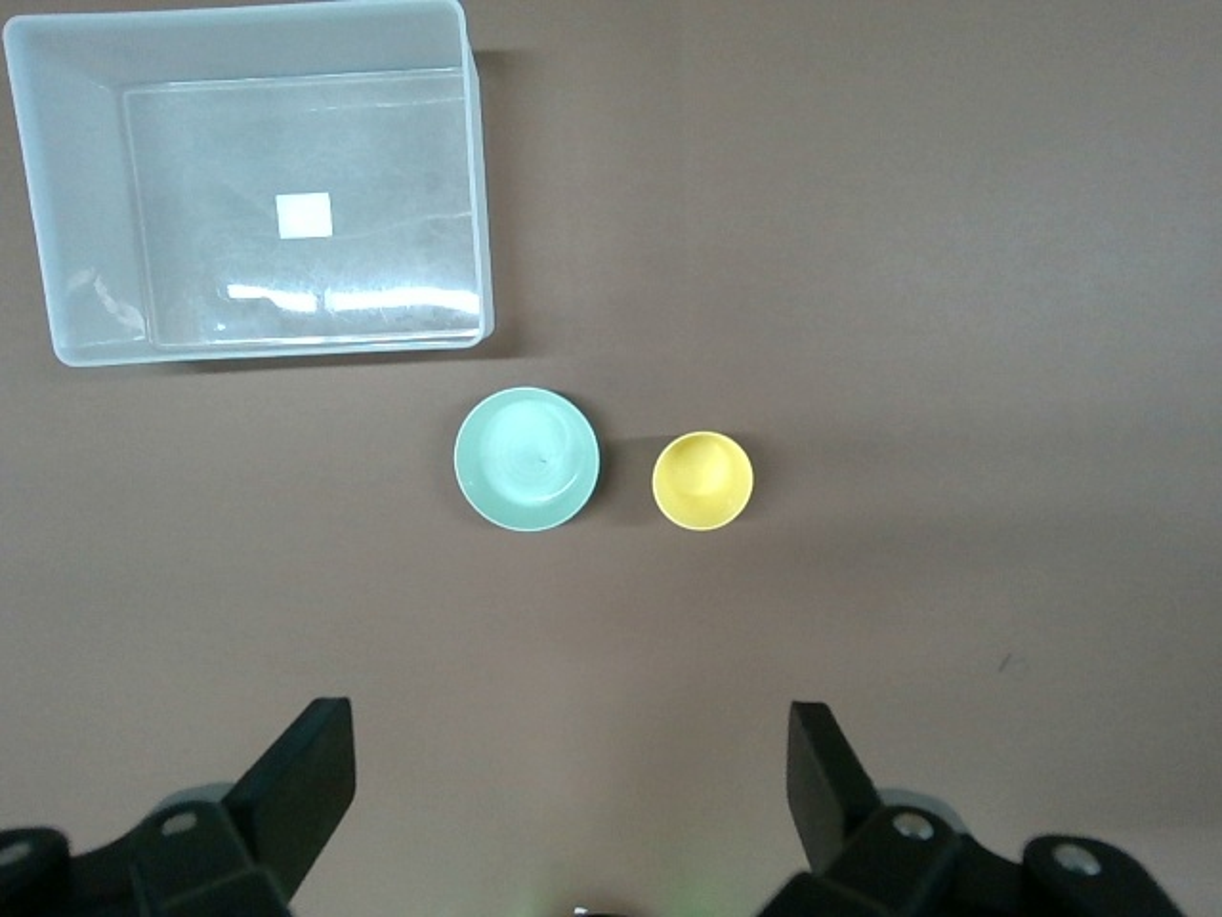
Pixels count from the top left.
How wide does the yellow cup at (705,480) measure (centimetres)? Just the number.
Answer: 8.1
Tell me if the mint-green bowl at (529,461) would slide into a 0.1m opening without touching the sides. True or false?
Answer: False
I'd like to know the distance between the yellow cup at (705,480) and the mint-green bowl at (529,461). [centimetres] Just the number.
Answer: 15.4
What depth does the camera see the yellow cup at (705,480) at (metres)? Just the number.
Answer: 0.632
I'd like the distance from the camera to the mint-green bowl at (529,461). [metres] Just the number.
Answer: 0.650
